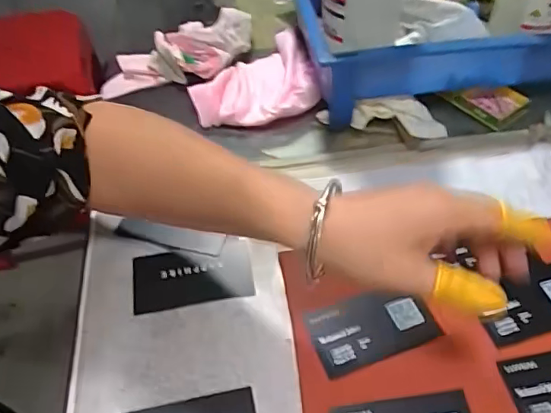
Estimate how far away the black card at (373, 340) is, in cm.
36.4
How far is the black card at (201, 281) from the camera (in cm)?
39.6
